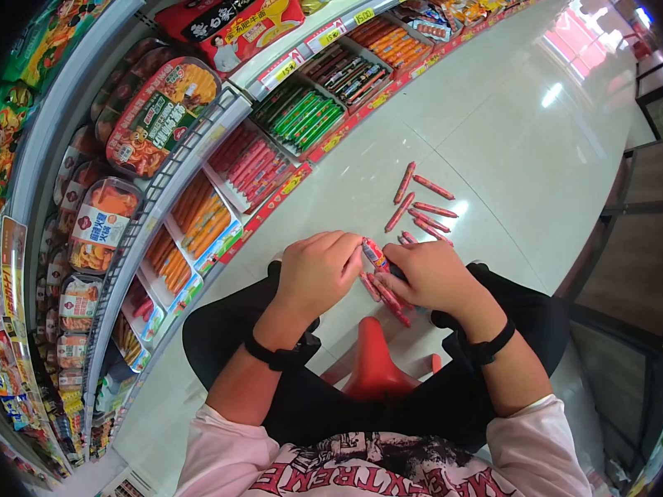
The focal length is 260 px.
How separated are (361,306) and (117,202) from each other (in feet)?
2.555

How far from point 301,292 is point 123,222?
39.2cm

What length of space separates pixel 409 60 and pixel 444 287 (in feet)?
2.366

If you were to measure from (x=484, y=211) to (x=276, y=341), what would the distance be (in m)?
0.863

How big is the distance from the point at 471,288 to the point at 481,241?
25.94 inches

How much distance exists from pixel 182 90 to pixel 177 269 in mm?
634

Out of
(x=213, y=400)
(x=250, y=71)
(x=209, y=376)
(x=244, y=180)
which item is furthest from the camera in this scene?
(x=244, y=180)

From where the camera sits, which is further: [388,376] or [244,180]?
[244,180]

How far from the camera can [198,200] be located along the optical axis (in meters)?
0.726

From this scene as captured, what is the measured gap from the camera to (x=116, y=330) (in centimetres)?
74.8

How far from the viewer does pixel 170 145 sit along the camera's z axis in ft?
1.197

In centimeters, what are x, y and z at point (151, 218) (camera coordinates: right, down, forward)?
(-35.9, -6.3, 41.4)

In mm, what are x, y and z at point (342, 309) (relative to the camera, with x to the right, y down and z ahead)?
(36, 210, 857)

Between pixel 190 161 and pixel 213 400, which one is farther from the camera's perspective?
pixel 190 161

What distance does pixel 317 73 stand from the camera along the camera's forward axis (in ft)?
2.166

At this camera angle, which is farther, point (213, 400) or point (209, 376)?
point (209, 376)

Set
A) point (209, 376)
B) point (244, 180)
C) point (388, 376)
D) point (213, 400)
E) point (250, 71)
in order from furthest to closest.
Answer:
point (244, 180), point (388, 376), point (209, 376), point (250, 71), point (213, 400)

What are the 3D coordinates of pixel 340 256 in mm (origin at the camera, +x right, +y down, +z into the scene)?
(10, 10, 307)

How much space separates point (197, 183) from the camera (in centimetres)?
71.3

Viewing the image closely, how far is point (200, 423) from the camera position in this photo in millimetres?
277

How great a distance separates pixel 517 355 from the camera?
0.256 metres

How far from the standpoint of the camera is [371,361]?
2.138ft

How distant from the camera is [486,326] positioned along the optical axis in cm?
27.9
